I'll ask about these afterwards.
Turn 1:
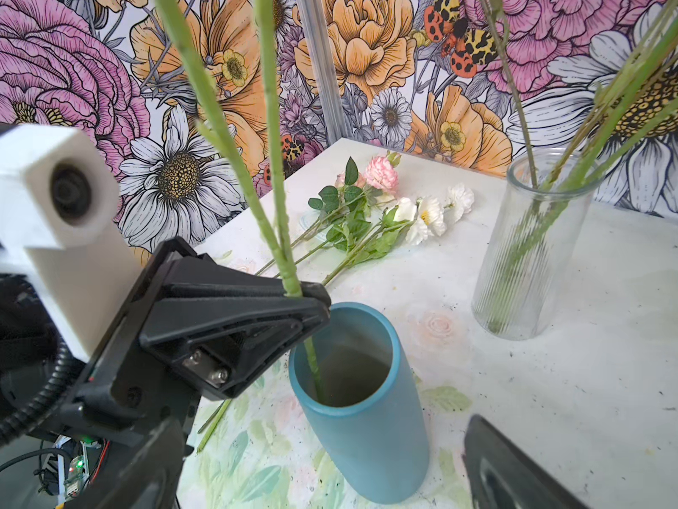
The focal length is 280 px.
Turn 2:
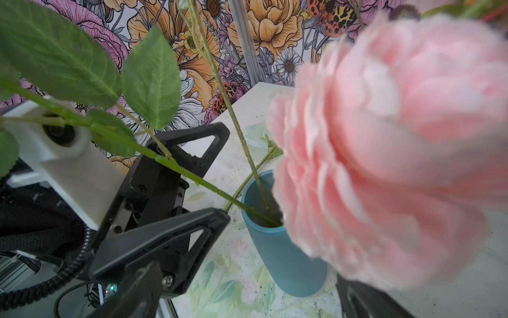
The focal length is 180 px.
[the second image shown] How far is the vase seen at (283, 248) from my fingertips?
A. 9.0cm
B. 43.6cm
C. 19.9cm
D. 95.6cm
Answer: A
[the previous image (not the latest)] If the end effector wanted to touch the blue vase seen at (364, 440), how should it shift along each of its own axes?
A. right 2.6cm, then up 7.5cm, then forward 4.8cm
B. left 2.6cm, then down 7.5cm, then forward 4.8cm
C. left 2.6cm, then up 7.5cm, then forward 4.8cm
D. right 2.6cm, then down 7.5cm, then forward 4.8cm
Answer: D
